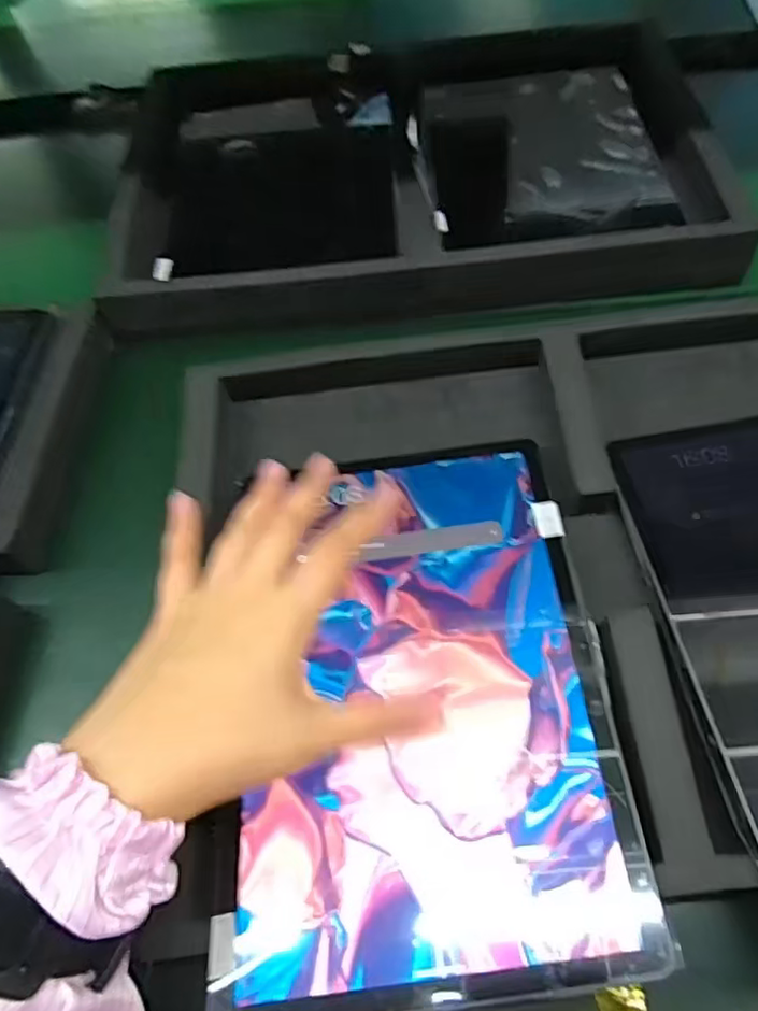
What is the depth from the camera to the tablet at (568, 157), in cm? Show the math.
Opposite edges: (428, 170), (654, 144)
True size across the view ≈ 17.1 cm
Apparent size = √((654 − 428)² + (170 − 144)²) = 227 px
Focal length ≈ 650 px
Depth = focal length × true size / apparent size = 650 × 17.1 / 227 = 49.0 cm
